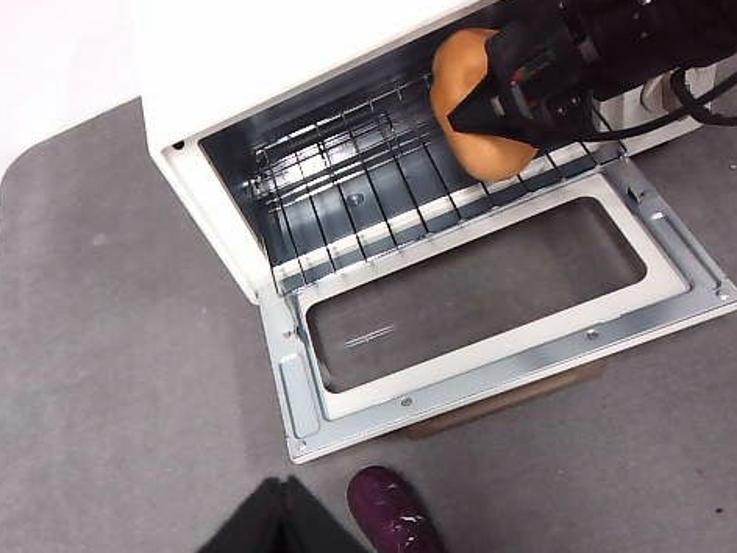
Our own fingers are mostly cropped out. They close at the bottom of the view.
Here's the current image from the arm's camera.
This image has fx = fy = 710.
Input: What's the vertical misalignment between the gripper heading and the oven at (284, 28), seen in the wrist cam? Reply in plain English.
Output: That's 10.8 centimeters up, gripper frame.
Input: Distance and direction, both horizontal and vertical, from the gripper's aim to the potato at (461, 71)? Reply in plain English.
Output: About 11.1 centimeters right and 8.3 centimeters up.
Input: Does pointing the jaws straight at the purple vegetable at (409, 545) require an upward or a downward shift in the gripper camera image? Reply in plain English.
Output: It has to go down to point at the purple vegetable at (409, 545).
